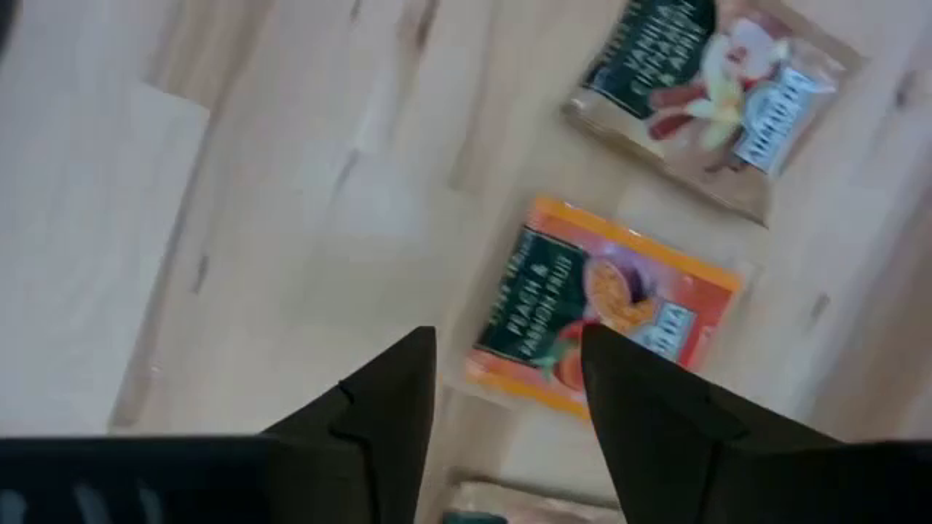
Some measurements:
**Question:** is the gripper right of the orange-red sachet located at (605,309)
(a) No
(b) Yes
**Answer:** a

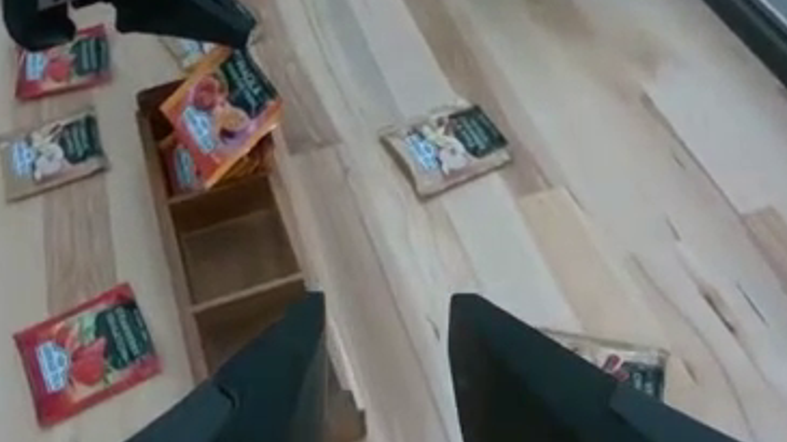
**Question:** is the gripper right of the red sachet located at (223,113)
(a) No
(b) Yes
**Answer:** b

